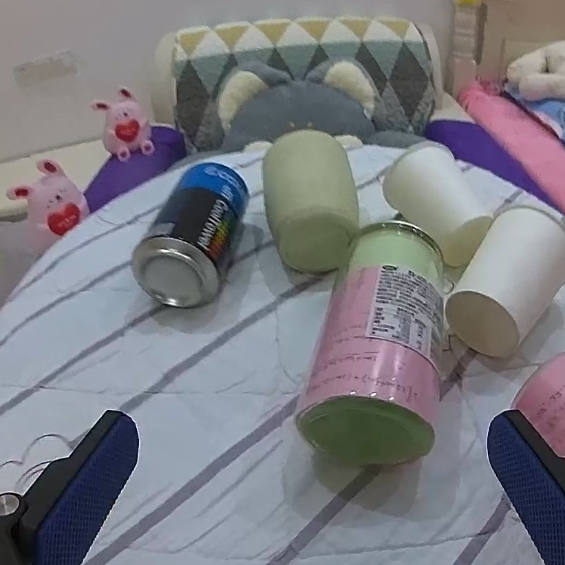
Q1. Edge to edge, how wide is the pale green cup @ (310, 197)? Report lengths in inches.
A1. 2.8in

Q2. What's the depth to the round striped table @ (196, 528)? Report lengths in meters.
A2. 0.179m

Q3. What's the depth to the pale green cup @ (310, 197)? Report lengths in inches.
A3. 11.5in

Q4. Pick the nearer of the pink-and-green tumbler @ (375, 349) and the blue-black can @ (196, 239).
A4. the pink-and-green tumbler

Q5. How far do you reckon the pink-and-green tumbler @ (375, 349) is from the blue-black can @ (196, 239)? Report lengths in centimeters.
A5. 14.4cm

